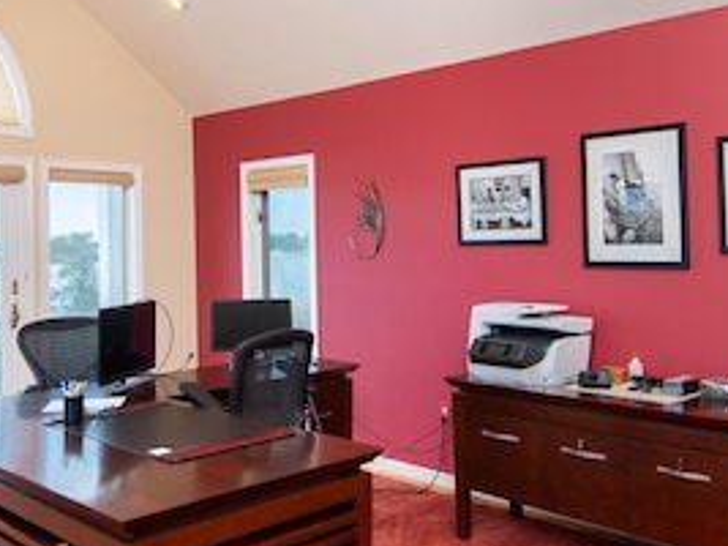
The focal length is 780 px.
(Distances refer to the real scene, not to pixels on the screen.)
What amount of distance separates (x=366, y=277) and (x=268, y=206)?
3.85 ft

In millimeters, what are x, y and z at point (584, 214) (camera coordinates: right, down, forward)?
(1103, -304, 3987)

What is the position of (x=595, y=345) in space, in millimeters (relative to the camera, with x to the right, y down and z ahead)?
(1146, 350, 3985)

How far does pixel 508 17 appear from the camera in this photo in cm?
399

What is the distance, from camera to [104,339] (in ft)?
10.5

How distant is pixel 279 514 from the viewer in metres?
2.22

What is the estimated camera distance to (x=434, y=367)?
15.5 feet

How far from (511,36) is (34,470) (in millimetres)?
3122

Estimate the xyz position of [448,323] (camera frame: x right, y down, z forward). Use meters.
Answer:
(0.49, 0.29, 4.65)

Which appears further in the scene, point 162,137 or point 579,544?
point 162,137

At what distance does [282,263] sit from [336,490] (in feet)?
11.4

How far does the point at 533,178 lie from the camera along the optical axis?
4.16 meters

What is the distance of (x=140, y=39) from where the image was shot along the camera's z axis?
5501 millimetres

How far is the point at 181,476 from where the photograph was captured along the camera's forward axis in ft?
7.19

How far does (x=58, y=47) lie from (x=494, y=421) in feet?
12.8

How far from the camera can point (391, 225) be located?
489 centimetres

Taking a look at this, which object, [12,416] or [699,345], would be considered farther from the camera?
[699,345]

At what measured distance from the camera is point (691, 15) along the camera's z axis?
3544 millimetres

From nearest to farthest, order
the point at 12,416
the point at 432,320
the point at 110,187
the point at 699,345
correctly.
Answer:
the point at 12,416
the point at 699,345
the point at 432,320
the point at 110,187

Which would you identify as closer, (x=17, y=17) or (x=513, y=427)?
(x=513, y=427)

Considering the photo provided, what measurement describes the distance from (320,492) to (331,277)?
3.01m

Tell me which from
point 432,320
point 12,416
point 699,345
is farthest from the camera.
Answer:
point 432,320

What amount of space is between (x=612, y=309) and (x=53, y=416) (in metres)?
2.61
